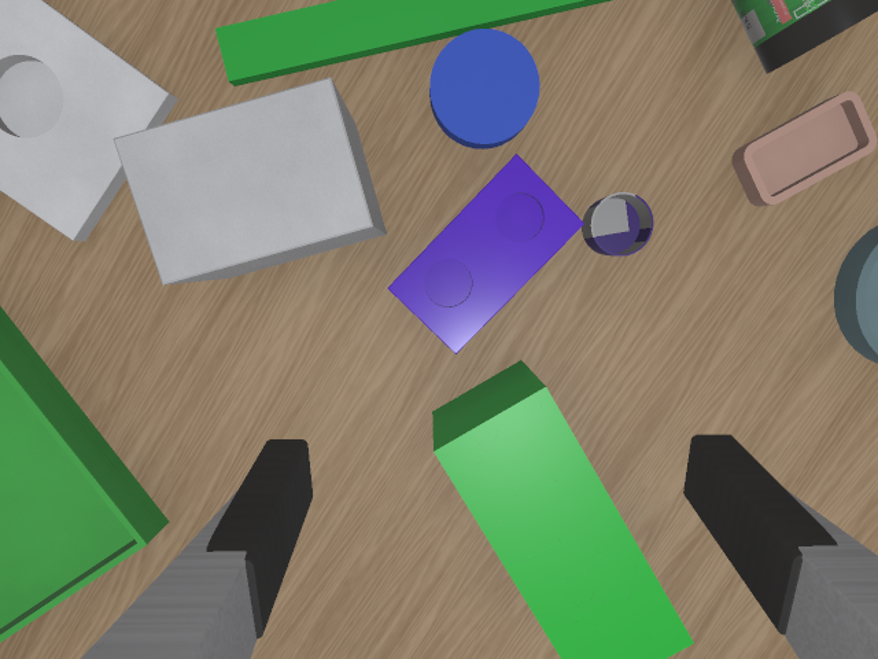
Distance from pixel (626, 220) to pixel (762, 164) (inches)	3.2
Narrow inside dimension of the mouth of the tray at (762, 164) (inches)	1.1
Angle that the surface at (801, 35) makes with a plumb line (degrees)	35
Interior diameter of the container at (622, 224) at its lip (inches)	1.2
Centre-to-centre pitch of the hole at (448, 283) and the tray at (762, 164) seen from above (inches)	8.3
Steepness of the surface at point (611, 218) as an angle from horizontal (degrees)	0
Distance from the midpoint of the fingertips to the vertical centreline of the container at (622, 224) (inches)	4.2
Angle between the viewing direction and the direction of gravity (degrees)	7
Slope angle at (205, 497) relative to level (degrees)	0
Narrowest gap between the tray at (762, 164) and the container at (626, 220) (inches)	2.3
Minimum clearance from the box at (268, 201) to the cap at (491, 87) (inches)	1.7
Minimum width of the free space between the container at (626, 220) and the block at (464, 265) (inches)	0.2
